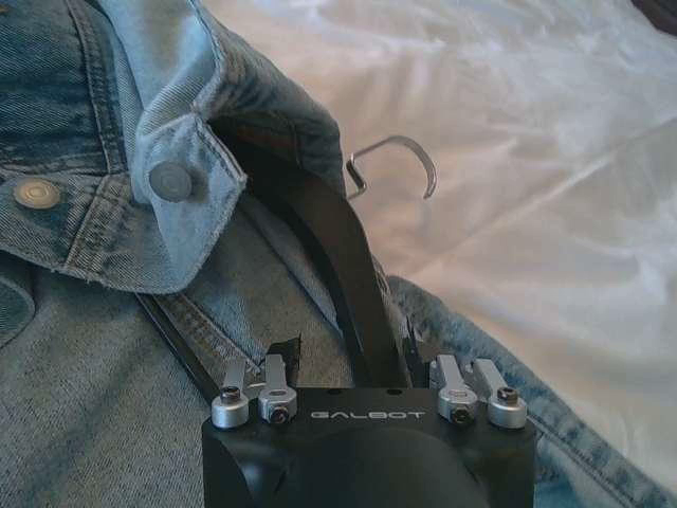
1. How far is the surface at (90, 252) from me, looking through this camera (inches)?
It's roughly 7.4 inches from the lens.
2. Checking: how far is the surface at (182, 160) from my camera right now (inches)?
Somewhere near 6.4 inches.
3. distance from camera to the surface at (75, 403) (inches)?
Roughly 6.6 inches from the viewpoint.
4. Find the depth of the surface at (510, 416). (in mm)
115 millimetres or so.
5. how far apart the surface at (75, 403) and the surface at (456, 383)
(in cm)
It comes to 15.0 centimetres.
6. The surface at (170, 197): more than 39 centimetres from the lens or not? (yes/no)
No
